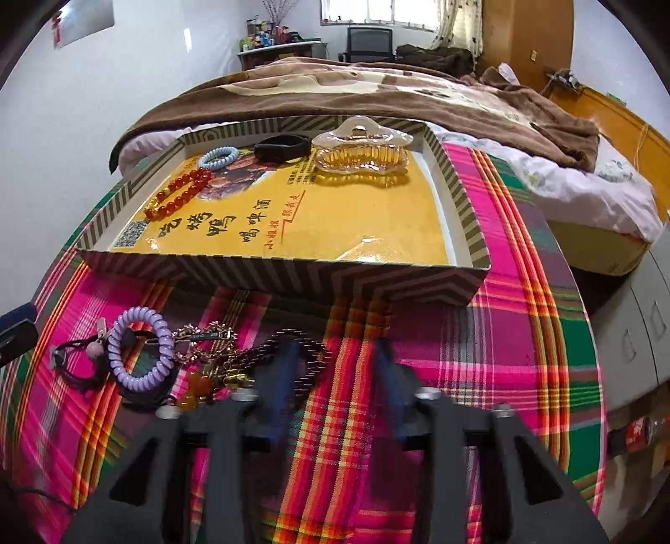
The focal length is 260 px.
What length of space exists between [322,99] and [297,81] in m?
0.243

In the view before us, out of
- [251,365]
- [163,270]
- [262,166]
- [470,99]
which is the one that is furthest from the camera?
[470,99]

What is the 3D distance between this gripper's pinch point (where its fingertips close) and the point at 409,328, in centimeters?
4.1

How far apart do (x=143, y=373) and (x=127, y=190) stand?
0.210 m

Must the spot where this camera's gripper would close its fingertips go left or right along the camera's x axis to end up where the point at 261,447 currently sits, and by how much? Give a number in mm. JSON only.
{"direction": "left", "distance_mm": 22}

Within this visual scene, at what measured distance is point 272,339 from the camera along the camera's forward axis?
5.14 inches

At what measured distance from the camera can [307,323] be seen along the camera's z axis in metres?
0.137

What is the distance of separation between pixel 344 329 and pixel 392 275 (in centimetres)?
3.8

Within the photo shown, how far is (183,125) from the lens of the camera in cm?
49.7

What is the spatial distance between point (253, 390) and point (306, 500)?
0.197 feet

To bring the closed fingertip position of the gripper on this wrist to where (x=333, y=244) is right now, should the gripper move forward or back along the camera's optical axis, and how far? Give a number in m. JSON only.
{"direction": "forward", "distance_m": 0.039}

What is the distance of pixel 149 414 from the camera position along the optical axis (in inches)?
4.01

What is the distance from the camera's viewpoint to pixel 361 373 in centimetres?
11.9

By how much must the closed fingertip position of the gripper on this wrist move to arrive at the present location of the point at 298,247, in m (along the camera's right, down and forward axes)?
(-0.024, -0.059, 0.038)

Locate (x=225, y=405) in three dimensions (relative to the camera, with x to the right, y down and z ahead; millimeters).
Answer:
(-34, 40, 70)

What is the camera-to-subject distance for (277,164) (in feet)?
0.785

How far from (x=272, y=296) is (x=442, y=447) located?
0.121m

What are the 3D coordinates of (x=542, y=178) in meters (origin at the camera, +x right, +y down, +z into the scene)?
(0.459, -0.226, 0.392)

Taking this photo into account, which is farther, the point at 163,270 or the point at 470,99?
the point at 470,99

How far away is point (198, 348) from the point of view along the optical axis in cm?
12.7

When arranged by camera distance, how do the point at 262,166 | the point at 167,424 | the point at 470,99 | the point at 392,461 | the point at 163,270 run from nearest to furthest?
the point at 167,424
the point at 392,461
the point at 163,270
the point at 262,166
the point at 470,99

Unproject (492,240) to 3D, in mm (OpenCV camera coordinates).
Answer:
(124, -32, 172)

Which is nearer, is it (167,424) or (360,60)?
(167,424)

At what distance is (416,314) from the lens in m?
0.137

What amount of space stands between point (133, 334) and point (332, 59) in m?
2.628

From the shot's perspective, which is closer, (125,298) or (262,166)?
(125,298)

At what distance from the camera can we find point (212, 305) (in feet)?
0.479
